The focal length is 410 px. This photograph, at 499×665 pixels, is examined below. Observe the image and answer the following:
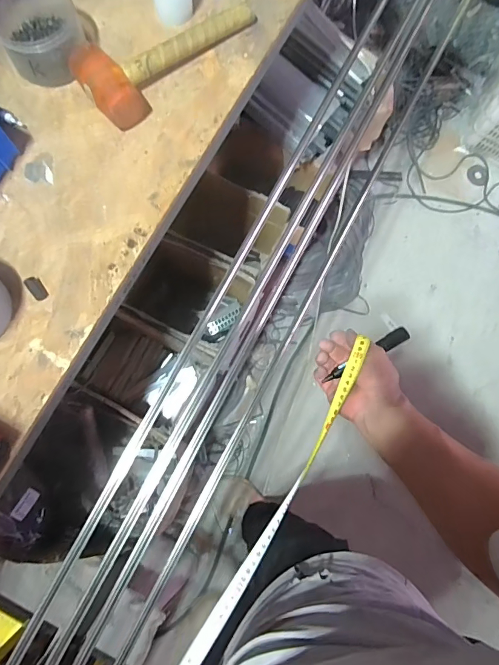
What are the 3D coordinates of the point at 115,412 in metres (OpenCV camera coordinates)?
(-0.359, 0.216, 1.114)

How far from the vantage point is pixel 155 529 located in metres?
1.151

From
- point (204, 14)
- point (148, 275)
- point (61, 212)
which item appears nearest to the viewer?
point (61, 212)

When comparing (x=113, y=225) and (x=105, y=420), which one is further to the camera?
(x=105, y=420)

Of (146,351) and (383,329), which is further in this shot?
(383,329)

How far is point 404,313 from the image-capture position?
1538 mm

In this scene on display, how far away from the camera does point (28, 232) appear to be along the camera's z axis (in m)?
0.569

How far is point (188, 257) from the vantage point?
143.0 centimetres

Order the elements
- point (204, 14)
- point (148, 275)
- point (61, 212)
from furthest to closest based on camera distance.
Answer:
point (148, 275) > point (204, 14) > point (61, 212)

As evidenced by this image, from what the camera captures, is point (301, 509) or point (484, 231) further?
point (484, 231)

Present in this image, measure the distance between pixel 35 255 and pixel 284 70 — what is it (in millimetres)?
904

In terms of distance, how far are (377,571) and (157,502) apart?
0.777m

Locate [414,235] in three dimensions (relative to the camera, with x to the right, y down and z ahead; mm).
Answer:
(636, -372, 1597)

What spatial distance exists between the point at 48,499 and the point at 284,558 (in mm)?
656

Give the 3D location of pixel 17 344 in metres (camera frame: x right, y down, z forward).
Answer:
(-0.303, 0.015, 0.540)

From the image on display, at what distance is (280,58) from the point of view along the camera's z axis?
1.120 metres

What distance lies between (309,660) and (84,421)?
864mm

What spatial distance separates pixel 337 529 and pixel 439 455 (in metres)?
1.092

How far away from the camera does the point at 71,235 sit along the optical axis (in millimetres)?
571

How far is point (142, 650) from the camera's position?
101.9 cm

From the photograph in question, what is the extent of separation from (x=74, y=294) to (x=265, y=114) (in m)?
0.782

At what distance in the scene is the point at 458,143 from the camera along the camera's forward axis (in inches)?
66.11

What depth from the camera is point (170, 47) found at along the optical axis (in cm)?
59.5
